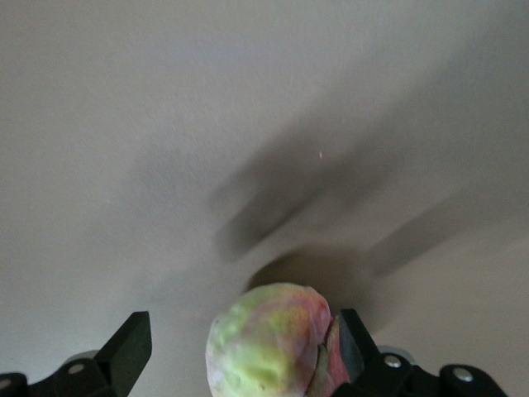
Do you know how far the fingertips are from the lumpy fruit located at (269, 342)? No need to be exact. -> 3 cm, roughly.
